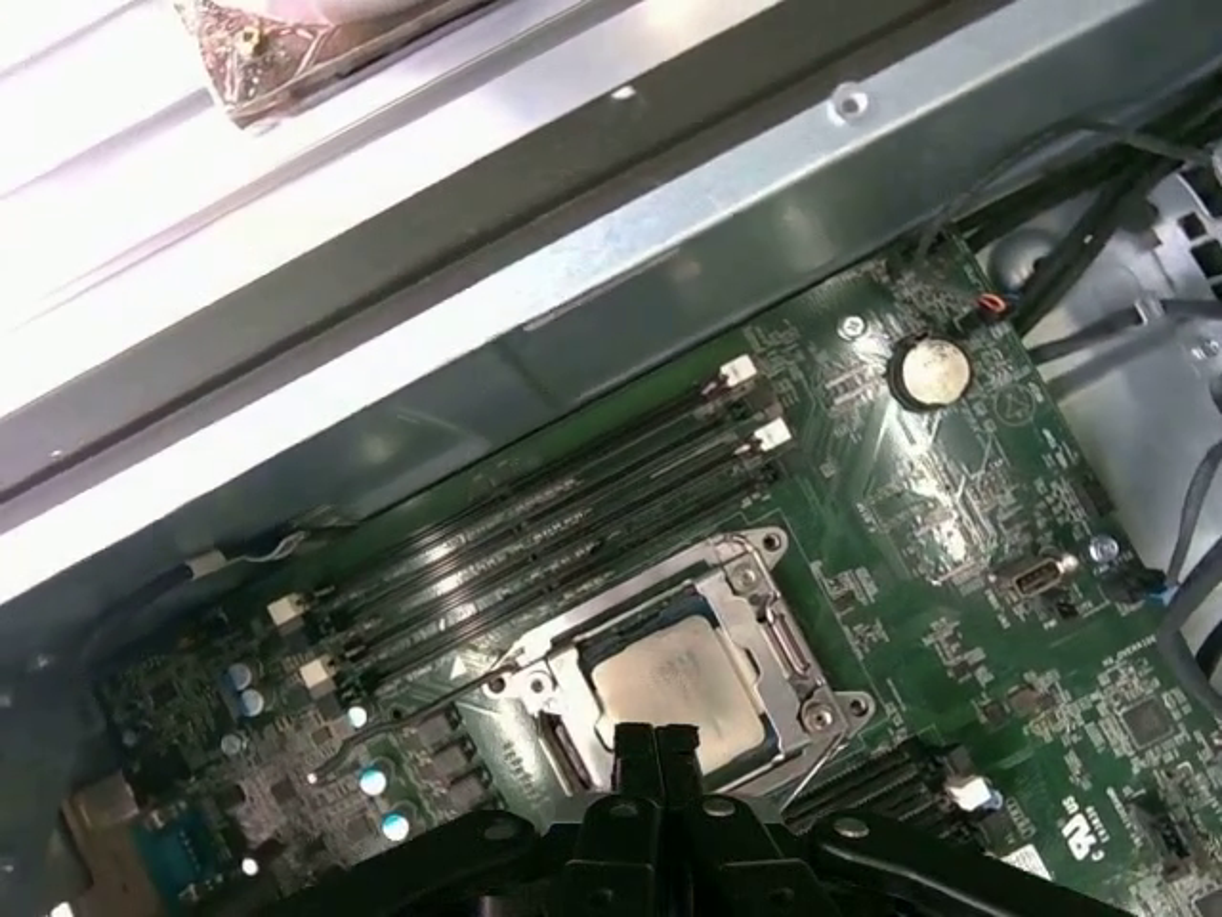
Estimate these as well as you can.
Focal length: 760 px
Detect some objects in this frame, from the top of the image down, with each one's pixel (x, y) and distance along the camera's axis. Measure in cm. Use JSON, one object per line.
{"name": "clear plastic bag", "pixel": [258, 67], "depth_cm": 25.4}
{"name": "black cable", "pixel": [1108, 327], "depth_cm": 24.3}
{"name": "black cable", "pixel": [1196, 493], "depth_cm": 23.9}
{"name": "green motherboard", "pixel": [953, 562], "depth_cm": 22.8}
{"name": "black cable", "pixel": [1205, 577], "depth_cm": 19.1}
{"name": "black cable", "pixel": [102, 633], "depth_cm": 18.6}
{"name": "silver CPU processor", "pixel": [707, 639], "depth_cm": 22.1}
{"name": "black cable", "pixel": [1209, 654], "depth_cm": 22.8}

